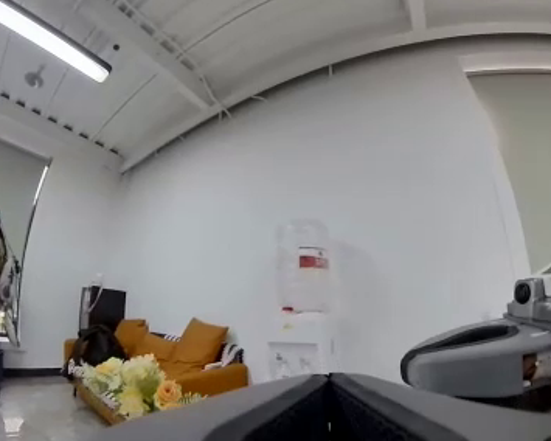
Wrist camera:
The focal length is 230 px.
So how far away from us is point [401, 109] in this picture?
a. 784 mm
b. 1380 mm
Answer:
b. 1380 mm
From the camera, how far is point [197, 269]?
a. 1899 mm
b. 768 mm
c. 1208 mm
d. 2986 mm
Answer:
a. 1899 mm
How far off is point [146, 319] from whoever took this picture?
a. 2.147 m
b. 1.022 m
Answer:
a. 2.147 m
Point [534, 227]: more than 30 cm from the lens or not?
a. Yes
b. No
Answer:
a. Yes
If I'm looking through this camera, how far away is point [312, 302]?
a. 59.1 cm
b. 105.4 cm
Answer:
b. 105.4 cm
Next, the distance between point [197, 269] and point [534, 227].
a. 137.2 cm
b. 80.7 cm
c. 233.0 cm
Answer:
c. 233.0 cm
